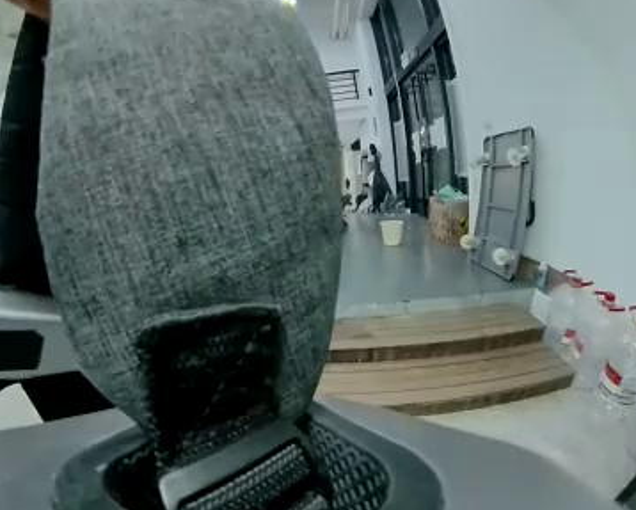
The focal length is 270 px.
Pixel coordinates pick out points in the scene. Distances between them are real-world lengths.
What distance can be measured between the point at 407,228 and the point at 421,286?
1961mm

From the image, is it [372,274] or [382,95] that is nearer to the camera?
[372,274]

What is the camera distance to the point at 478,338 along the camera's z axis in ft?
4.83

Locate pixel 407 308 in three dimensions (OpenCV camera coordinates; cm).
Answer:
(61.2, 35.2, 181.5)

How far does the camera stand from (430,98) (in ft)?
11.90

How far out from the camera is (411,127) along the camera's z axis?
4.39m

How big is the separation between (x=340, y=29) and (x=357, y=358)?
6651 mm

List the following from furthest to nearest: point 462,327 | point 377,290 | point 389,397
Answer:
point 377,290, point 462,327, point 389,397

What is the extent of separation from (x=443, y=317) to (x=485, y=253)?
932mm

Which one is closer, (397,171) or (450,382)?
(450,382)

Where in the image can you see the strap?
[185,141]

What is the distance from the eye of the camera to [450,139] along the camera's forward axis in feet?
11.02

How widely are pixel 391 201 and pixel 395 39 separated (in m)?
2.88

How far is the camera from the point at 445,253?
2.71m

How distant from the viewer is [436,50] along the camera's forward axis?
302.9 cm

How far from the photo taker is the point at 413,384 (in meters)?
1.32

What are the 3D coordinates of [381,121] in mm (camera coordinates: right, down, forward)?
(1311, -2604, 5130)

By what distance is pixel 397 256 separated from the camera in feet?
8.99
